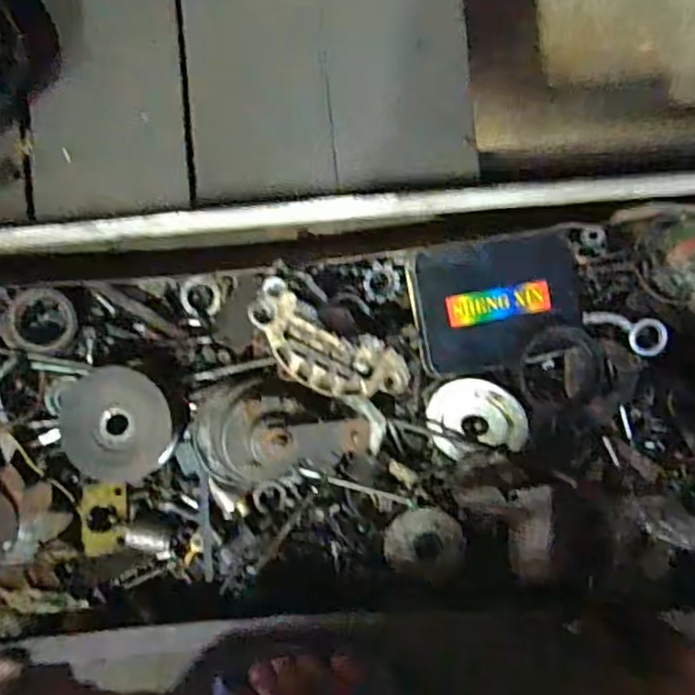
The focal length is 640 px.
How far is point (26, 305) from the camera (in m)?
0.46
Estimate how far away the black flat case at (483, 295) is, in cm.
47.5
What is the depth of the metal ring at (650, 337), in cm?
48.2
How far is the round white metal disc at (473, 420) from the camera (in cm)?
47.4
